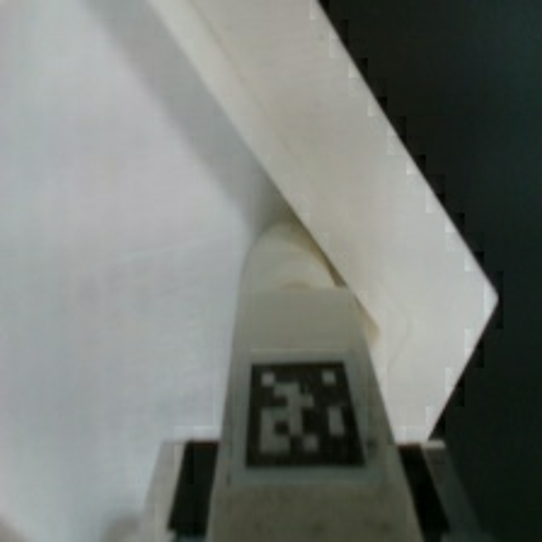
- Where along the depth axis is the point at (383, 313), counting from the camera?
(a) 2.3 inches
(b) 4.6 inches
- b
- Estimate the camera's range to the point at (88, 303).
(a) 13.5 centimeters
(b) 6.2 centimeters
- a
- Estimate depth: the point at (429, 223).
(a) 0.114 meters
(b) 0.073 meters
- a
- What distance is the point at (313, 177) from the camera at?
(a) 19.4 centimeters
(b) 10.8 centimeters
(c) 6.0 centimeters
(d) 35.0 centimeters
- b
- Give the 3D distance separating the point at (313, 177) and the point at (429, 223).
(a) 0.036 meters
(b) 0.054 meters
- a
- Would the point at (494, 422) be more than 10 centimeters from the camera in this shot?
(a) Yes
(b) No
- a
